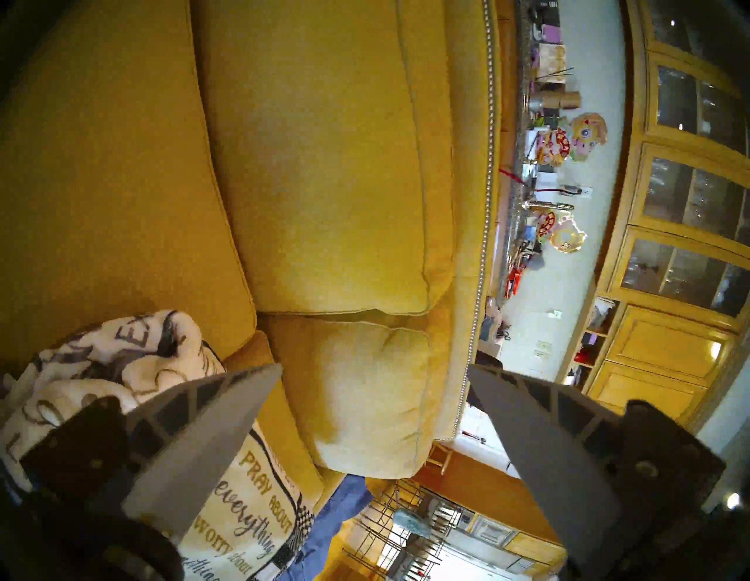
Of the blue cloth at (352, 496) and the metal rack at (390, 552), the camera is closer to the blue cloth.
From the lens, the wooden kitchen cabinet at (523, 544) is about 2.699 metres away.
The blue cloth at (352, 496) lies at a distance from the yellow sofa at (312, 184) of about 2.943 metres.
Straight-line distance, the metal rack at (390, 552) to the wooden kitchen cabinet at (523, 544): 1.643 metres.
